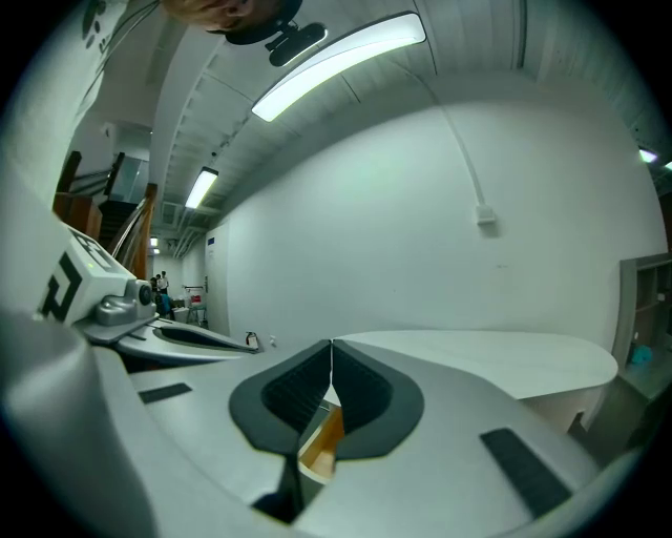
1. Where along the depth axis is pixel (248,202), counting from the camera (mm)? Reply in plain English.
The estimated depth of pixel (248,202) from the camera is 2032 millimetres.
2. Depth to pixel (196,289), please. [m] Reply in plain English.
The estimated depth of pixel (196,289) from the camera is 3.333 metres.
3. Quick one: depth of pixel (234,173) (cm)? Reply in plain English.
Pixel (234,173) appears at a camera distance of 201.4 centimetres.
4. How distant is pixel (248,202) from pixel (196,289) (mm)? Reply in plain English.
A straight line from pixel (196,289) to pixel (248,202) would be 3108 millimetres long.
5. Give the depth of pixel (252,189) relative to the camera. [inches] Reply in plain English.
From the lens, pixel (252,189) is about 78.7 inches away.
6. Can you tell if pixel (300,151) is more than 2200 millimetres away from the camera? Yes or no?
No
